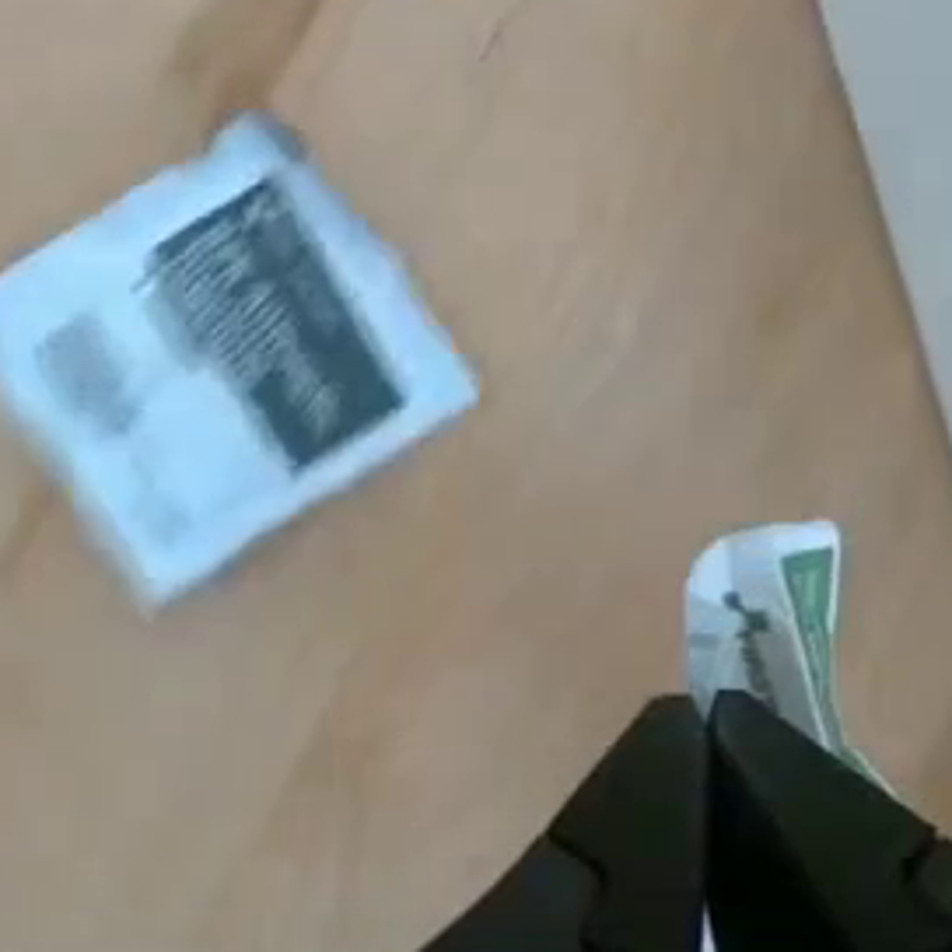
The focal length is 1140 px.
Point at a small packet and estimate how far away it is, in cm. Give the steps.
Pixel: (215, 355)
Edges: (46, 464), (383, 244)
Apparent size = √((383 − 46)² + (464 − 244)²) = 402 px
True size ≈ 5.5 cm
Depth = focal length × true size / apparent size = 1140 × 5.5 / 402 = 15.6 cm
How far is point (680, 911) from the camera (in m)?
0.06
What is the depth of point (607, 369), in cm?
17.0
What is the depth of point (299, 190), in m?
0.15
